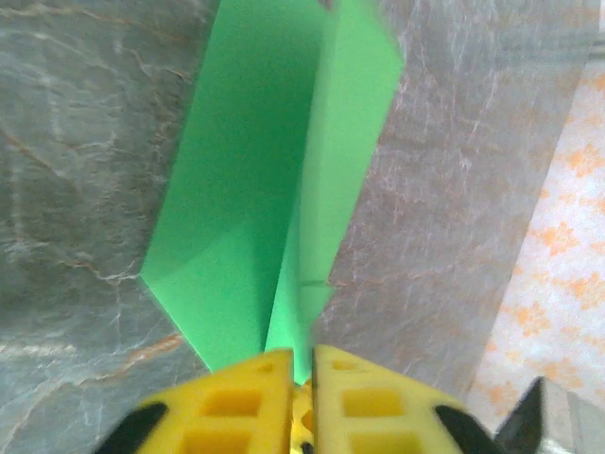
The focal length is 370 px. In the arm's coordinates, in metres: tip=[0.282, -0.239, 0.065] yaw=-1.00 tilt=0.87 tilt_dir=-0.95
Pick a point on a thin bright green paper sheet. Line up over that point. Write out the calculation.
Thin bright green paper sheet: at (297, 80)
Going straight down, the gripper lands at: (184, 291)
Error right in the picture ~ 0.055 m
Error up in the picture ~ 0.064 m
Picture right, in the arm's axes = (cos(yaw), sin(yaw)) = (cos(-1.00), sin(-1.00)) = (0.540, -0.841)
Picture up, in the arm's axes = (-sin(yaw), cos(yaw)) = (0.841, 0.540)
Move = error right * picture right + error up * picture up = 0.055 * (0.540, -0.841) + 0.064 * (0.841, 0.540) = (0.084, -0.012) m
Goal = tip + move = (0.282, -0.239) + (0.084, -0.012) = (0.366, -0.251) m
Distance to move = sqrt(0.084**2 + (-0.012)**2) = 0.085 m
Already lined up (within 0.02 m)? 0.085 >= 0.02, so no
